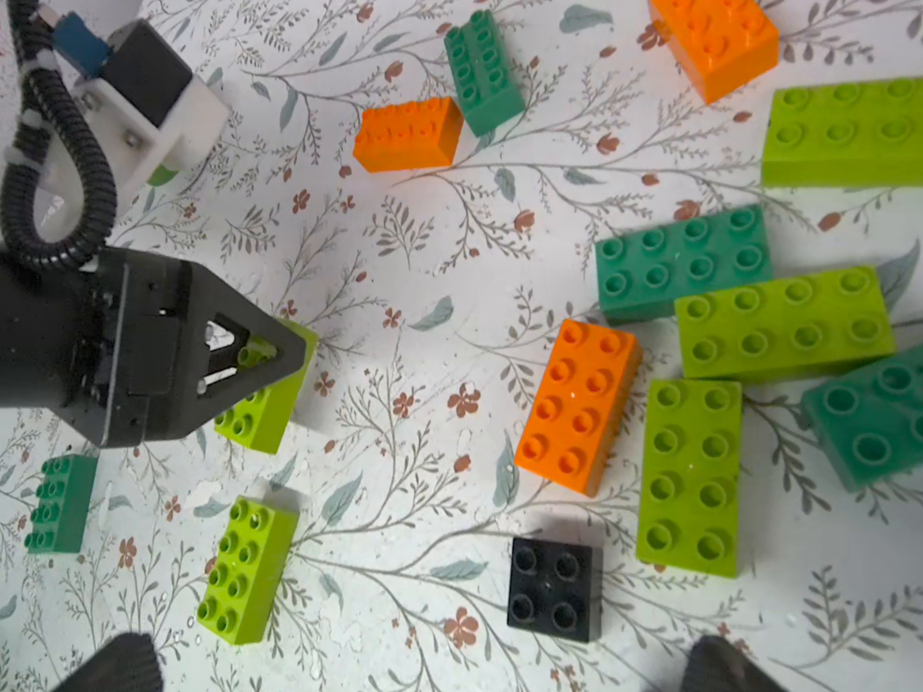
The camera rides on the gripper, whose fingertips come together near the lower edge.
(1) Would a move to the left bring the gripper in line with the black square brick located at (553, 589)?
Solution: no
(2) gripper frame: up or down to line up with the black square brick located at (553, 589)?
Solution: down
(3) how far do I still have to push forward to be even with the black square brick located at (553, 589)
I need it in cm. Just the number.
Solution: 8.9
